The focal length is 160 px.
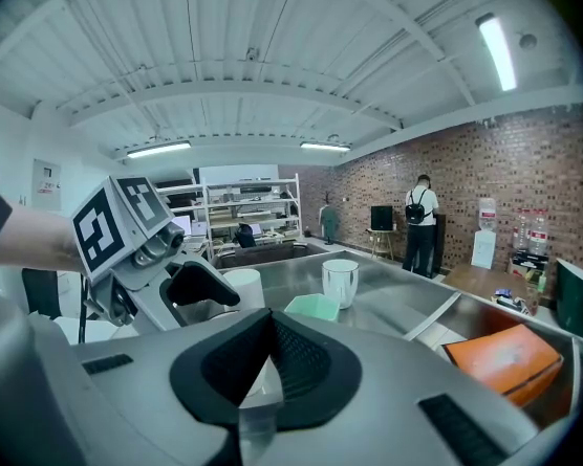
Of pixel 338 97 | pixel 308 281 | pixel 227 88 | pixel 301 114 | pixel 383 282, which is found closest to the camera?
pixel 383 282

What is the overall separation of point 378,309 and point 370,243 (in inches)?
151.41

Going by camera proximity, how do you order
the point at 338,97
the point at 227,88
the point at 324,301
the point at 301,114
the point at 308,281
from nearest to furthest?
the point at 324,301
the point at 308,281
the point at 227,88
the point at 338,97
the point at 301,114

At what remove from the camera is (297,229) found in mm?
3501

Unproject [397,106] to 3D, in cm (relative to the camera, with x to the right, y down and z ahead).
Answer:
(188.2, -213.6, 205.0)

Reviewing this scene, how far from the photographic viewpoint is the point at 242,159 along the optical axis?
11.132ft

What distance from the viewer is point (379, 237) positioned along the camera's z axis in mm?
3333

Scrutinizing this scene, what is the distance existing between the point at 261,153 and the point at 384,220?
3.065 meters

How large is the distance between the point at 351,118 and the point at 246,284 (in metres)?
3.474

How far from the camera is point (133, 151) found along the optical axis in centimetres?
169.8

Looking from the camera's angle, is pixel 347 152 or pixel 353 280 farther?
pixel 347 152

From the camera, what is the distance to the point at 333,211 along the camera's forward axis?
487.2 cm

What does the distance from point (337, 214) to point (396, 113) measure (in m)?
3.022

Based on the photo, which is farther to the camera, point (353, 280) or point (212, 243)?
point (212, 243)

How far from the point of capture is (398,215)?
2992 mm

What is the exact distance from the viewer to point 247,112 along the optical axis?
2170 millimetres

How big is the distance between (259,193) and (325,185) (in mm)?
2438

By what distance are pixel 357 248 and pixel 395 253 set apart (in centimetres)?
114.0

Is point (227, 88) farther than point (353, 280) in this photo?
Yes

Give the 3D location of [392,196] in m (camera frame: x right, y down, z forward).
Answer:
(2.146, -0.762, 3.069)

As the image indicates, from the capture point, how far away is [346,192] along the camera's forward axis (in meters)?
4.319

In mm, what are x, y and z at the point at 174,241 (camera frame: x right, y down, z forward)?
(-125, 9, 144)

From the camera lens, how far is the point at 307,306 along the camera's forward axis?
230mm
